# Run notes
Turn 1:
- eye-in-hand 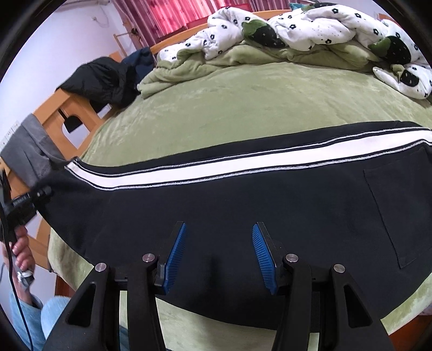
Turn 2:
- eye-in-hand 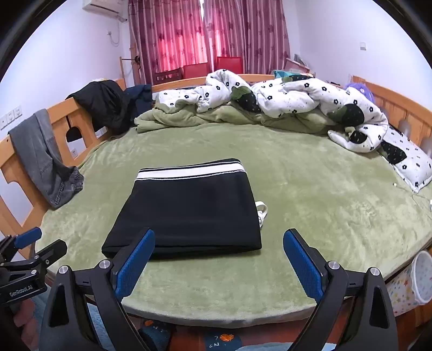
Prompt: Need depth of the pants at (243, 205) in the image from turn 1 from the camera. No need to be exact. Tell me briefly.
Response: Estimated at 21 centimeters.

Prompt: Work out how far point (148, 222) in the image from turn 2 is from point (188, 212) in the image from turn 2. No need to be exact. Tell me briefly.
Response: Looks like 10 centimeters.

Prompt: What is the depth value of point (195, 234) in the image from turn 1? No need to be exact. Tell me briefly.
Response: 21 centimeters from the camera.

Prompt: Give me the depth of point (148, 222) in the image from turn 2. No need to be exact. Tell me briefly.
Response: Looks like 34 centimeters.

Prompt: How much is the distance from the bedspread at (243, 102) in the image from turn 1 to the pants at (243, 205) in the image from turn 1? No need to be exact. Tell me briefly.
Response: It comes to 30 centimeters.

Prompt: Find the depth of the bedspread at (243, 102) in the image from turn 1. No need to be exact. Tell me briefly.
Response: Roughly 39 centimeters from the viewpoint.

